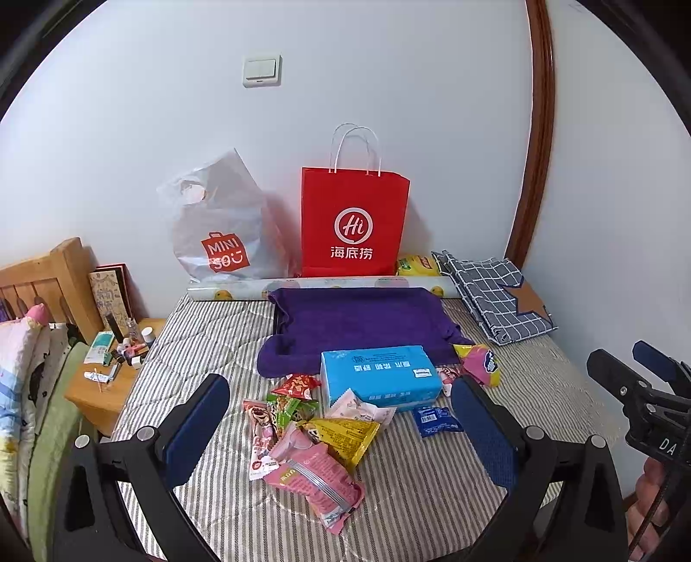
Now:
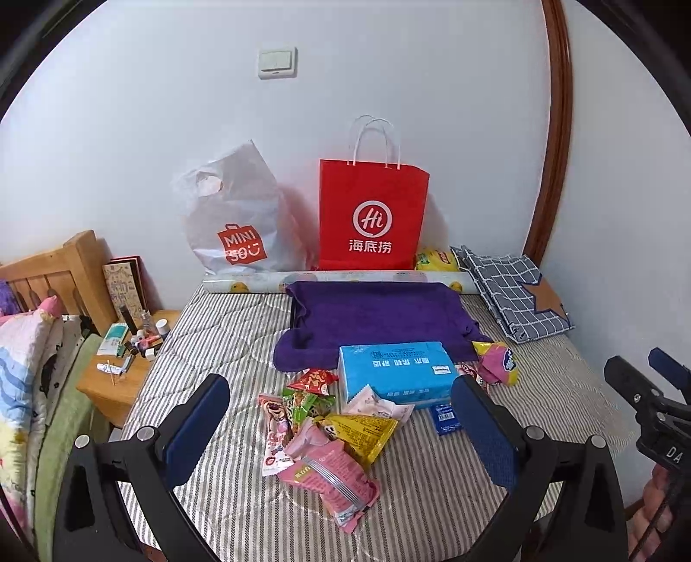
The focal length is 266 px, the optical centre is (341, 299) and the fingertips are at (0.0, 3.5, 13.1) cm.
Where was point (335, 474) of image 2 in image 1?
[319, 476]
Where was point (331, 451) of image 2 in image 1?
[315, 454]
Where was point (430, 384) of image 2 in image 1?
[412, 387]
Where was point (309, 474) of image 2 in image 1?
[295, 477]
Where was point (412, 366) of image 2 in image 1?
[393, 370]
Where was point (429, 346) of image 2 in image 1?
[410, 350]
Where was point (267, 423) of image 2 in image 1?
[252, 428]
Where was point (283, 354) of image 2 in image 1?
[266, 360]
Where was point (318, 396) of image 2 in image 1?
[301, 401]
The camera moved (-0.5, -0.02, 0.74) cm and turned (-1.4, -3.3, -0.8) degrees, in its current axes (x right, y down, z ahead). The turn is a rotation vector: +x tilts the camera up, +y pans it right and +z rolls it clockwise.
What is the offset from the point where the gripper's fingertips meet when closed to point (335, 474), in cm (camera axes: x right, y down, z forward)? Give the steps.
Same point in image 1: (319, 476)
Lens distortion: too large to triangulate
Depth: about 21.3 cm
Right of the camera: about -0.6 cm
Down from the camera: about 16.5 cm
From the fingertips = (right, down, depth) - fingertips = (-0.6, 16.5, 21.3) - (0.0, 3.5, 13.1) = (-0.6, 13.0, 8.2) cm
Between the fingers? no
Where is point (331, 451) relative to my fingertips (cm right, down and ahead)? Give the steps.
Same point in image 1: (315, 454)
Lens distortion: too large to triangulate
Depth: about 23.9 cm
Right of the camera: about -1.0 cm
Down from the camera: about 15.5 cm
From the fingertips = (right, down, depth) - fingertips = (-1.0, 15.5, 23.9) - (0.0, 3.5, 13.1) = (-1.0, 12.0, 10.8) cm
Between the fingers? no
